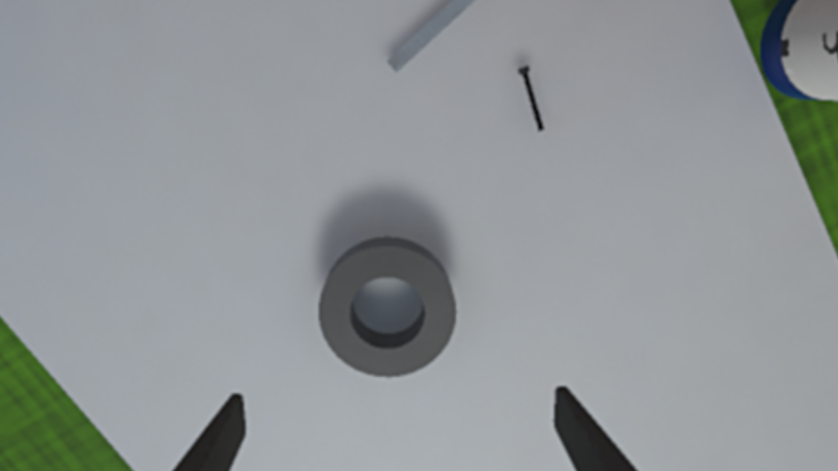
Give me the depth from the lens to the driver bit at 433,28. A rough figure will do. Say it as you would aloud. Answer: Twenty-four centimetres
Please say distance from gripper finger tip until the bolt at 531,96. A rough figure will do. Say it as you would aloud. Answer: Fifteen centimetres
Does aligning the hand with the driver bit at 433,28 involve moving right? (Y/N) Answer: Y
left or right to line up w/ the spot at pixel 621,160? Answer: Right
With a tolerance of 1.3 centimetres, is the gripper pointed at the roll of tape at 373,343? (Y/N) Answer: N
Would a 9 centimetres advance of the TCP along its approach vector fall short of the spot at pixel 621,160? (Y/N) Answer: Y
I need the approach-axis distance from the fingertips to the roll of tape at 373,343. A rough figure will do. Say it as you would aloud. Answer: Eleven centimetres
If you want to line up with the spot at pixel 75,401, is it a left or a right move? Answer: Left
